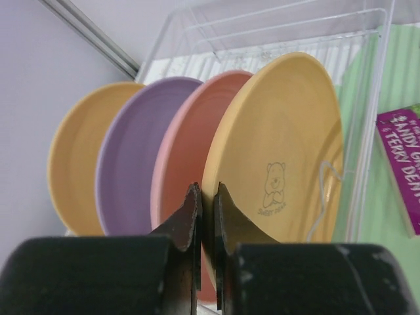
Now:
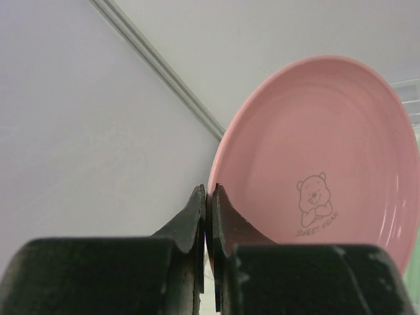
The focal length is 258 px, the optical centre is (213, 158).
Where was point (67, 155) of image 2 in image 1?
out of view
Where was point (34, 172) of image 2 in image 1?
out of view
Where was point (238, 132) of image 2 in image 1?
moved
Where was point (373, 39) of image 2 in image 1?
out of view
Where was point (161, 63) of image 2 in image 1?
out of view
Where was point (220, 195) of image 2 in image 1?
on the gripper
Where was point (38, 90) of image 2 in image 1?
out of view
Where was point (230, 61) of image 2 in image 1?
out of view
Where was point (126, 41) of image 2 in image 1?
out of view
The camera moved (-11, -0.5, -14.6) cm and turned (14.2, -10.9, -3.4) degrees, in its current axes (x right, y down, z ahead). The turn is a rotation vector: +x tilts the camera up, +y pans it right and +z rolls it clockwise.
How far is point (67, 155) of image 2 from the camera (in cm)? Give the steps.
In image 1: out of view, so can't triangulate
Estimated depth ≈ 52.5 cm
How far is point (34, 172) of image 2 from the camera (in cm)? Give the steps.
In image 1: out of view, so can't triangulate
Estimated depth ≈ 48.5 cm
